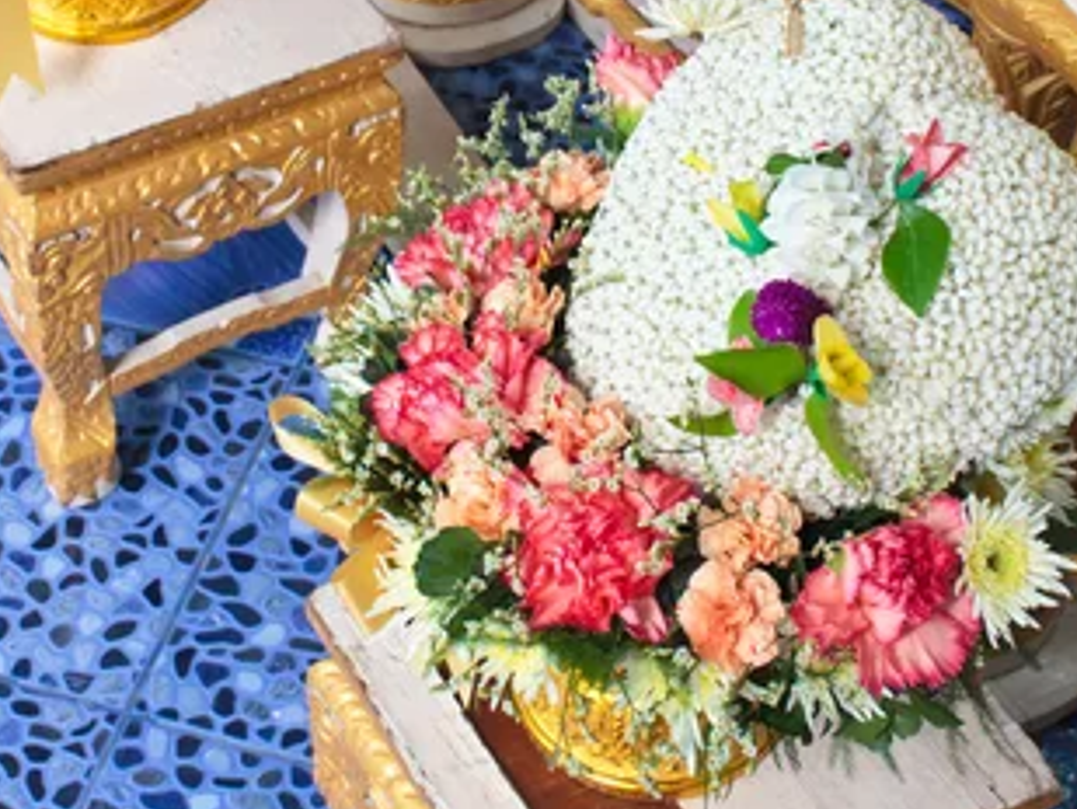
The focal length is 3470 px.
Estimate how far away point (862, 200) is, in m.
1.47
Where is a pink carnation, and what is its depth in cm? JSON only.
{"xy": [897, 601], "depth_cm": 148.1}
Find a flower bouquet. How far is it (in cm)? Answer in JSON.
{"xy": [730, 388], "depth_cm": 149.1}
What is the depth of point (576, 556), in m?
1.49
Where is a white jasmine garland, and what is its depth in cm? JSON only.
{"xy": [918, 367], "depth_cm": 148.6}
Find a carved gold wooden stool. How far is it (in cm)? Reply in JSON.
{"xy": [134, 155], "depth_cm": 198.7}
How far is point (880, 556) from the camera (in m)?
1.49
